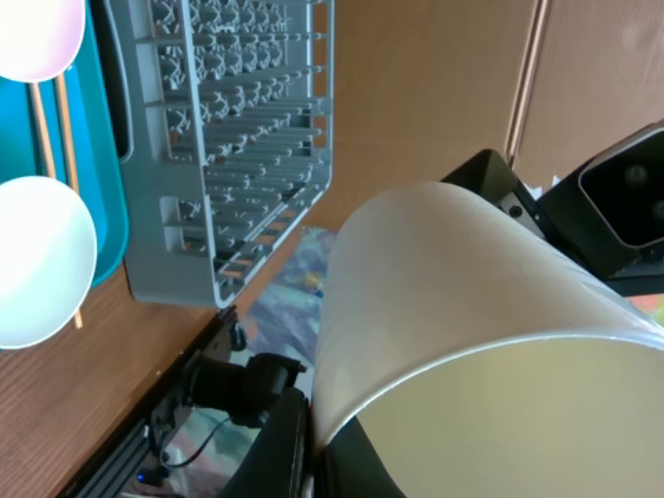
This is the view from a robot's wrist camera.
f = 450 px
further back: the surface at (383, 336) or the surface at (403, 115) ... The surface at (403, 115).
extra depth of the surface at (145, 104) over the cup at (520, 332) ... 327 mm.
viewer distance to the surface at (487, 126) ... 891 mm.
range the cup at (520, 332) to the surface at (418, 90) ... 906 mm.
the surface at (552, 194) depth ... 221 mm.
